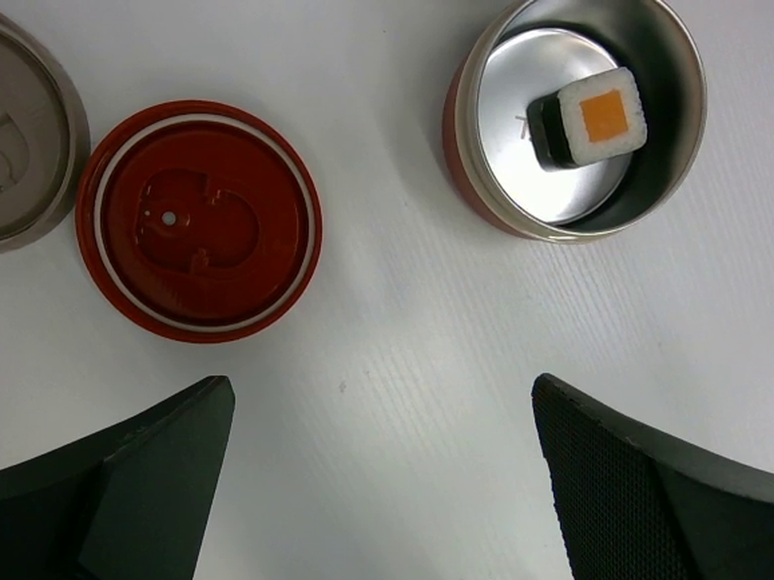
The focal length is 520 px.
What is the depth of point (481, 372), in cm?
30.1
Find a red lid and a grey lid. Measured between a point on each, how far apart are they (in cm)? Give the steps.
Red lid: pixel (199, 226), depth ≈ 26.6 cm
Grey lid: pixel (12, 114), depth ≈ 24.5 cm
Gap across the image ≈ 9.7 cm
Depth gap = 26.6 - 24.5 = 2.1 cm
Total distance = √(gap across the image² + depth gap²) = √(9.7² + 2.1²) = 9.9 cm
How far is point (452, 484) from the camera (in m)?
0.311
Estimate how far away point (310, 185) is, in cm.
26.4
